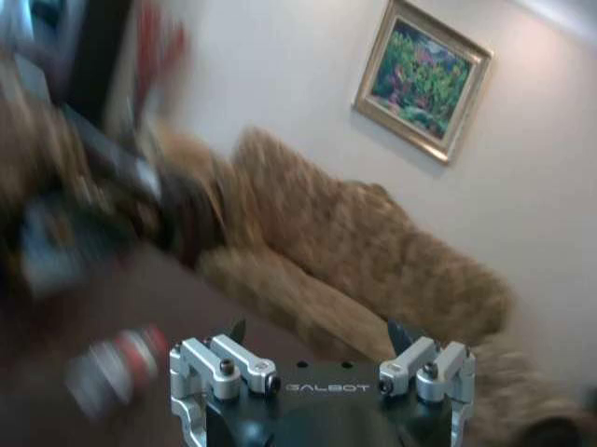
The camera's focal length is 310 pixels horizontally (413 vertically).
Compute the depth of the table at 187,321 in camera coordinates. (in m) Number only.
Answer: 0.779
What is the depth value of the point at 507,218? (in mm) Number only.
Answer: 2203
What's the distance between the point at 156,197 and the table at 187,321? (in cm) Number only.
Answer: 84.7
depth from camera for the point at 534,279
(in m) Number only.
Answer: 2.222
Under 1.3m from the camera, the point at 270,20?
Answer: Nope
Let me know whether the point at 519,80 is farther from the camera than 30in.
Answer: Yep
